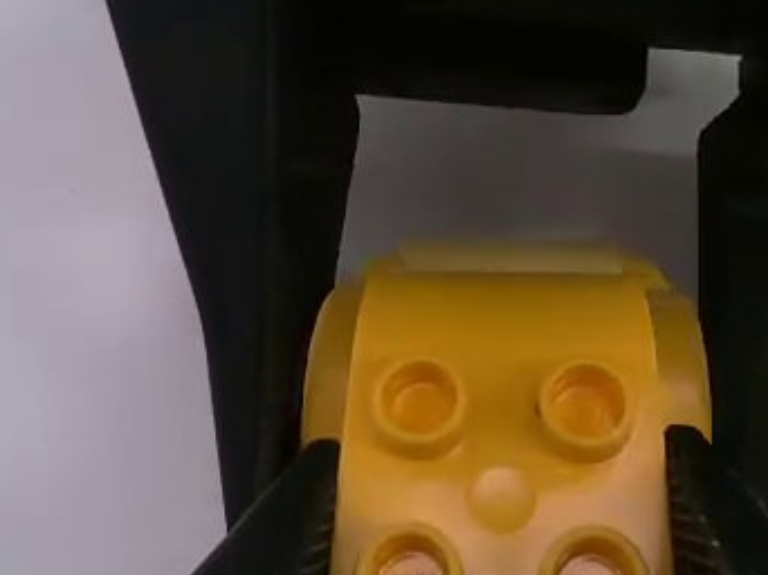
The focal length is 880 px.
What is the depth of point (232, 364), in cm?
10.9
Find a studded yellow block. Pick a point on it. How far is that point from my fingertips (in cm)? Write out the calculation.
Where the fingertips would meet: pixel (502, 484), depth ≈ 9.5 cm
Studded yellow block: pixel (501, 387), depth ≈ 9.0 cm
Ahead = object depth − fingertip depth = 9.0 − 9.5 = -0.5 cm
Right of the fingertips ≈ 0.0 cm
Down from the fingertips ≈ -1.2 cm
Distance = √(ahead² + right² + down²) = √((-0.5)² + 0.0² + (-1.2)²) = 1.3 cm
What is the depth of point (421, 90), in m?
0.135
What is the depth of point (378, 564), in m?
0.079
